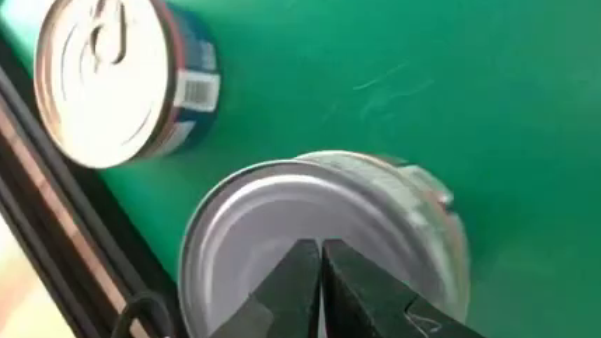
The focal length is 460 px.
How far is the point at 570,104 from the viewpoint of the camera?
0.528 feet

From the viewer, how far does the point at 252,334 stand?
0.06 metres

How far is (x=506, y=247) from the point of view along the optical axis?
0.17 metres

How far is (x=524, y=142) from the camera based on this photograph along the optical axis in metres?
0.17

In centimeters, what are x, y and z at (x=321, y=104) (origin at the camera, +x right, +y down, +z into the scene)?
(0.9, -2.8, 20.1)

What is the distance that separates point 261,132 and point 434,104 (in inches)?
3.14

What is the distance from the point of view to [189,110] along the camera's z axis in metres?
0.20

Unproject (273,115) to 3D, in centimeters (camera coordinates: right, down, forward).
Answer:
(-1.3, -2.5, 21.2)

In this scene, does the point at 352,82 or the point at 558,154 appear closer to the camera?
the point at 558,154

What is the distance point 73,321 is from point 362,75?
22.1cm

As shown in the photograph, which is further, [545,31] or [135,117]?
[135,117]

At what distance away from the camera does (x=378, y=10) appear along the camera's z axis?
0.19 metres

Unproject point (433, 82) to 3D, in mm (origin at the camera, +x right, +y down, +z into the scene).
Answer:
(52, -34, 180)

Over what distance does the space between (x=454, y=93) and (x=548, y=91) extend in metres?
0.03

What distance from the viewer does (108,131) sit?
0.20 meters

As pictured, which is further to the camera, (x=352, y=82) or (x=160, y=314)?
(x=160, y=314)

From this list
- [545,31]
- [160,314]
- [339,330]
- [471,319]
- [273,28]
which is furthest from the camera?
[160,314]

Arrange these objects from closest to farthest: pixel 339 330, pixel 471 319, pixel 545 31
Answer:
pixel 339 330 → pixel 545 31 → pixel 471 319

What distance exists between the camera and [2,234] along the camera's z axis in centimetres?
31.0

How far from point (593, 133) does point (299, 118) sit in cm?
11.2

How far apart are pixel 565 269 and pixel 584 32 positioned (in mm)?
83

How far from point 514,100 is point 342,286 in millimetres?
122

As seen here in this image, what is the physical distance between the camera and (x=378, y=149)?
19.1 centimetres
